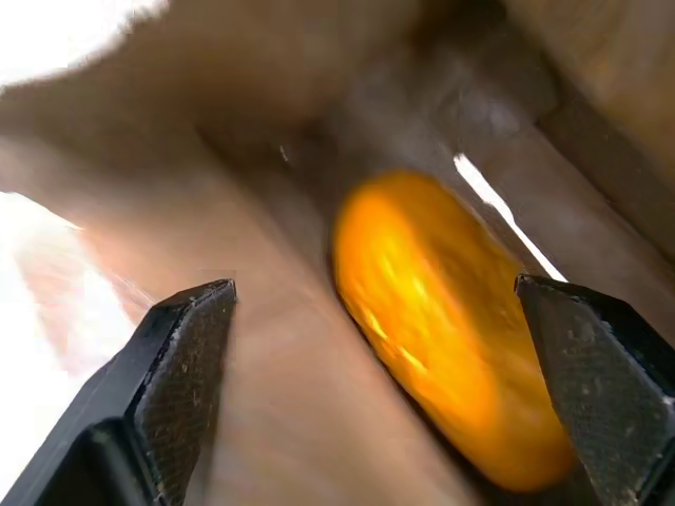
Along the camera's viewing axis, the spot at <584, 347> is 7.5 centimetres out.
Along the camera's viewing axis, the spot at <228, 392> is 9.0 centimetres out.
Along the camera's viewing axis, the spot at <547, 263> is 15.3 centimetres out.
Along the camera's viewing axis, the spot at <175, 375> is 7.0 centimetres out.
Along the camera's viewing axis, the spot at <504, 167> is 16.4 centimetres out.
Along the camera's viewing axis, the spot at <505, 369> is 9.7 centimetres out.
